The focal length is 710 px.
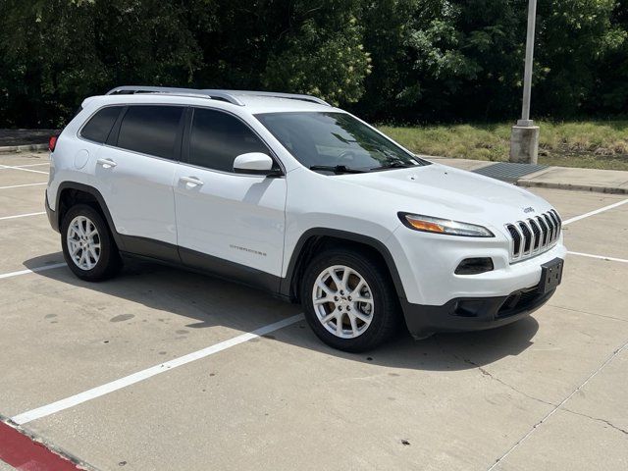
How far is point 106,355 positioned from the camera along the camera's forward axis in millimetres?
4809

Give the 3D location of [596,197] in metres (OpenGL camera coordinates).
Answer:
(5.01, 0.67, -12.55)

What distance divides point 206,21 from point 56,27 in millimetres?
5372

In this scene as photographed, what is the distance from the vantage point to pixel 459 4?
26125 mm

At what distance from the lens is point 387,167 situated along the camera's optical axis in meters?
5.55

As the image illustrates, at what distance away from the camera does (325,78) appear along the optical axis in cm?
2236

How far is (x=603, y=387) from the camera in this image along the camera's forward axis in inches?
174

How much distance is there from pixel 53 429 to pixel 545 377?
9.81 feet

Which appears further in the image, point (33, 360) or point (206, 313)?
point (206, 313)

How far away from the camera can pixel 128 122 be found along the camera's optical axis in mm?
6285

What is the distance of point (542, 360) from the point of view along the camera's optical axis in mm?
4840

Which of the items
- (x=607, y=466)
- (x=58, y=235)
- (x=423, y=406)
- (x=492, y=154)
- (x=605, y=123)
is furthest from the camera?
(x=605, y=123)

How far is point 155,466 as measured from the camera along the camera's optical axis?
344cm

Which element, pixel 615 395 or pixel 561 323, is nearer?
pixel 615 395

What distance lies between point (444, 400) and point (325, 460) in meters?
1.02

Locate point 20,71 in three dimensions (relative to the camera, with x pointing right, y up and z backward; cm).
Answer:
(-1101, 616, -2647)

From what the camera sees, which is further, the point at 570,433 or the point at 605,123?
the point at 605,123

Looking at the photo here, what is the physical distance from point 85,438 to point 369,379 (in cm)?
174

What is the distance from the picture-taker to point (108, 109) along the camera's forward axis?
650cm

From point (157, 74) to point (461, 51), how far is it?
35.9 ft

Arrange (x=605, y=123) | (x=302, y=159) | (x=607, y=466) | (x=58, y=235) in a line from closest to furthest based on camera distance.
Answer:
(x=607, y=466) < (x=302, y=159) < (x=58, y=235) < (x=605, y=123)

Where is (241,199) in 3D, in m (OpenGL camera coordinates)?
(-0.54, 0.27, -5.25)

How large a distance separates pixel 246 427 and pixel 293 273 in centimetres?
149
